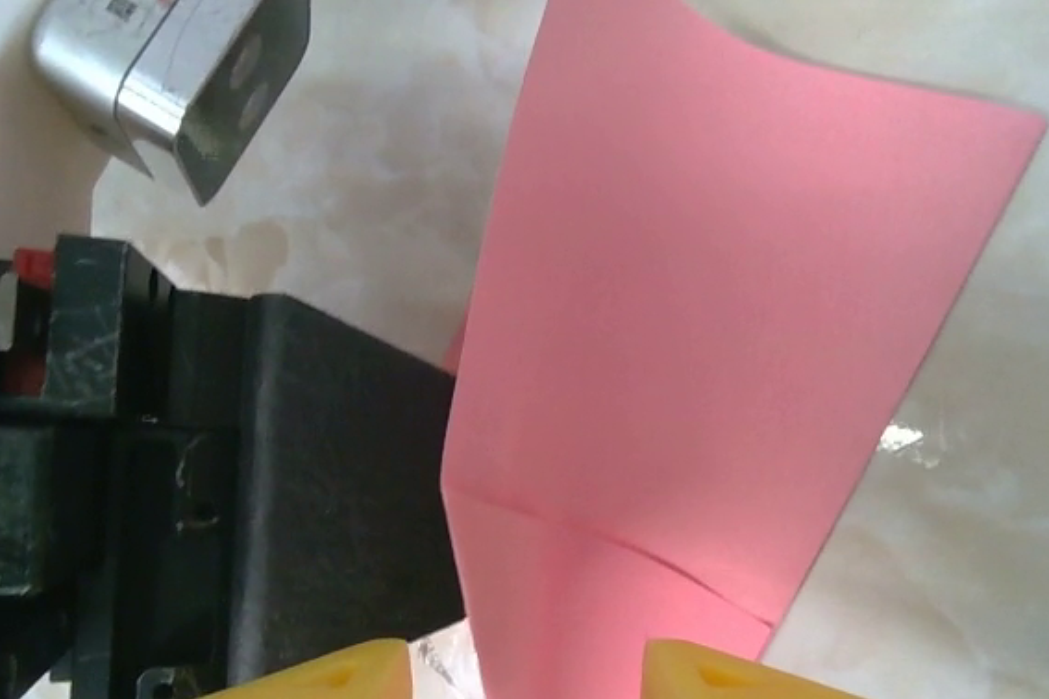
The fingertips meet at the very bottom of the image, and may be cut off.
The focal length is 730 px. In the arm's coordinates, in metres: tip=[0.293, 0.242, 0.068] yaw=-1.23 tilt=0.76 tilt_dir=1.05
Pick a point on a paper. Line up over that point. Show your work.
Paper: at (739, 233)
Spot straight below the gripper: (682, 604)
Gap right in the picture ~ 0.015 m
Gap up in the picture ~ 0.071 m
Picture right, in the arm's axes = (cos(yaw), sin(yaw)) = (cos(-1.23), sin(-1.23)) = (0.334, -0.942)
Picture up, in the arm's axes = (-sin(yaw), cos(yaw)) = (0.942, 0.334)
Move = gap right * picture right + gap up * picture up = 0.015 * (0.334, -0.942) + 0.071 * (0.942, 0.334) = (0.072, 0.010) m
Goal = tip + move = (0.293, 0.242) + (0.072, 0.010) = (0.365, 0.252) m
Length of the move = sqrt(0.072**2 + 0.010**2) = 0.073 m
Lined up already (within 0.02 m)? 0.073 >= 0.02, so no
